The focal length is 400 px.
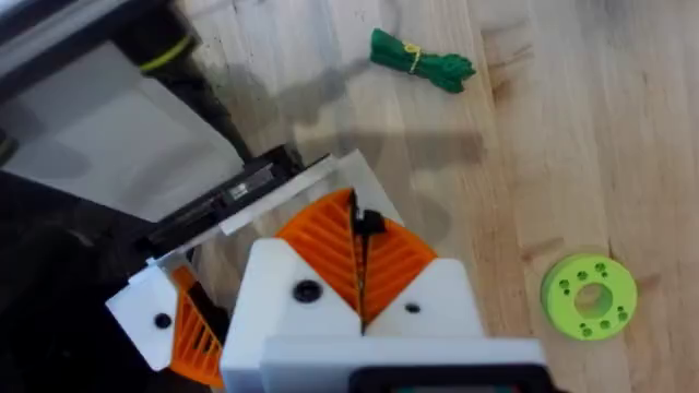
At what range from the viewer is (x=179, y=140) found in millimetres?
179

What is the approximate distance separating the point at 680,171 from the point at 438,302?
1.274ft

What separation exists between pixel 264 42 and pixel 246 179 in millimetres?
229

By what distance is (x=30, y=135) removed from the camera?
134 mm

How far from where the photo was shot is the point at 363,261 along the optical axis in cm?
17.0

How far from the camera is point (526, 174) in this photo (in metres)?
0.401

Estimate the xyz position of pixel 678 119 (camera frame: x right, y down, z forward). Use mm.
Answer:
(317, -69, 391)

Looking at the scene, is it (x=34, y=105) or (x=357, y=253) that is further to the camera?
(x=357, y=253)

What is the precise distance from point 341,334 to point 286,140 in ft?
0.997

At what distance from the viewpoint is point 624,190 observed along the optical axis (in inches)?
15.79

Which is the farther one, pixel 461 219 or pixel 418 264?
pixel 461 219

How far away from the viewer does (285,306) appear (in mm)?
137

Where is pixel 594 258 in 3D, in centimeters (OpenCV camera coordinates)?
(23.5, 6.7, 39.1)

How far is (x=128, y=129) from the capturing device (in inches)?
6.09

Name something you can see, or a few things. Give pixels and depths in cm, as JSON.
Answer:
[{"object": "small black screw", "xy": [369, 224], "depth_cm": 18.3}, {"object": "green vegetable", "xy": [421, 61], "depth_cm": 36.8}, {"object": "bright green disc", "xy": [590, 297], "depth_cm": 41.2}]

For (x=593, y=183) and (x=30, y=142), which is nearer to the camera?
(x=30, y=142)

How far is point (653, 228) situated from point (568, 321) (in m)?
0.129

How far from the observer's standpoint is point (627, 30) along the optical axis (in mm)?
381
